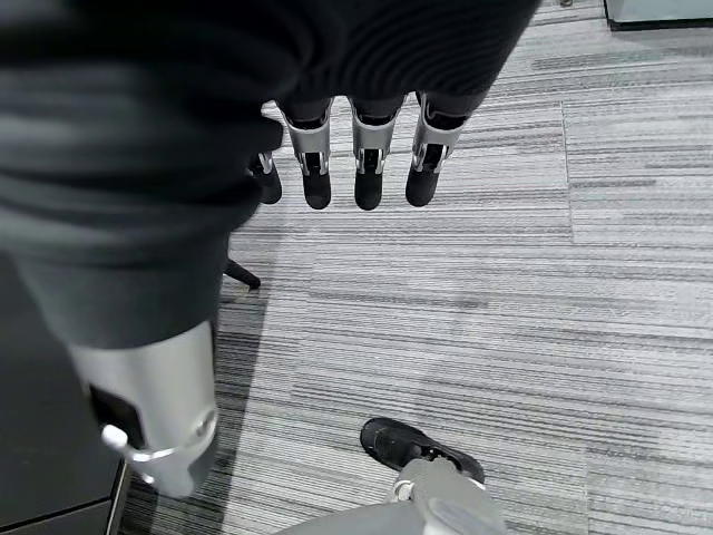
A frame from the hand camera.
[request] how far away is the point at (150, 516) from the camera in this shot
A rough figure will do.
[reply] Maybe 65 centimeters.
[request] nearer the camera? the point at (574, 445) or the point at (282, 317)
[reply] It's the point at (574, 445).
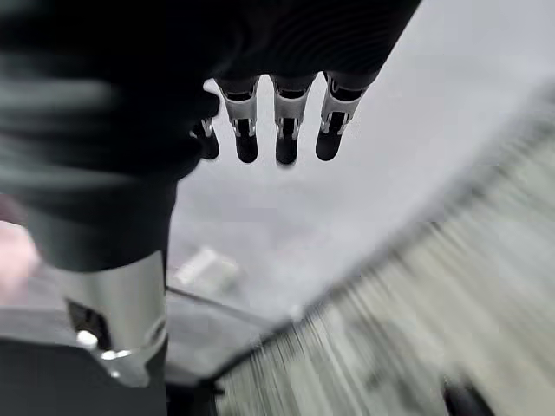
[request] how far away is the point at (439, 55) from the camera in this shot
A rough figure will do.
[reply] Maybe 47 centimeters.
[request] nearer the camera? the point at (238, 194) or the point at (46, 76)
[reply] It's the point at (46, 76).
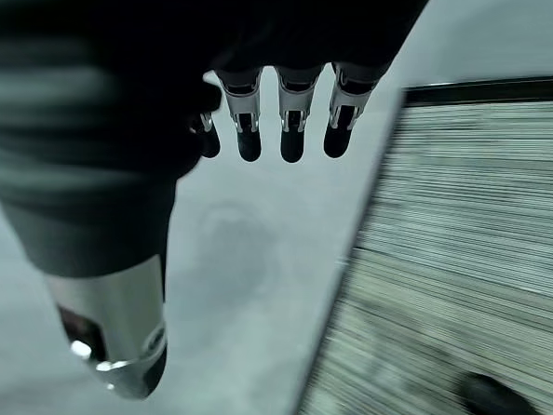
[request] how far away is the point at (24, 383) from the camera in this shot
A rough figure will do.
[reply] Maybe 22 centimeters.
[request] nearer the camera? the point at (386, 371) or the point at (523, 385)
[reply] It's the point at (523, 385).
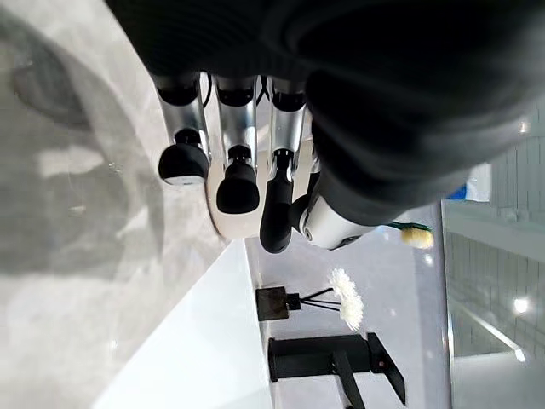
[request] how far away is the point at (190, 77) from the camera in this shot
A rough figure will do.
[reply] Maybe 9 centimeters.
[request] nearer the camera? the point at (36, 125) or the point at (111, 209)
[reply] It's the point at (36, 125).
